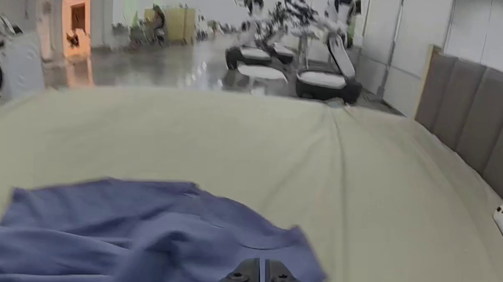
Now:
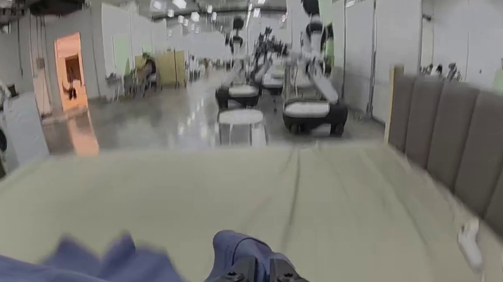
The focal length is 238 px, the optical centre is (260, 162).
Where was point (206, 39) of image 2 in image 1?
[218, 1]
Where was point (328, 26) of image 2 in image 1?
[357, 1]
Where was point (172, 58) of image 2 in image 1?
[183, 15]
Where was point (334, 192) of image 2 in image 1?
[377, 152]
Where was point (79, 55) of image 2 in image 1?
[86, 3]
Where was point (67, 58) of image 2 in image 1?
[74, 6]
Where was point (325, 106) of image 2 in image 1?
[340, 79]
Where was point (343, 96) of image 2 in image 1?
[356, 74]
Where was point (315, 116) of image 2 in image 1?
[330, 87]
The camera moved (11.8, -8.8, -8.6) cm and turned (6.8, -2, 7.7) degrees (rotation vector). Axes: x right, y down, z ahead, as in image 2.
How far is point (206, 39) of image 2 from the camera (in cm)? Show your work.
Match in image 1: (218, 1)
Lens distortion: too large to triangulate
Estimated depth ≈ 697.2 cm
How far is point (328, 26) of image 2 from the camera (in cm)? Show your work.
Match in image 1: (357, 1)
Lens distortion: too large to triangulate
Estimated depth ≈ 210.9 cm
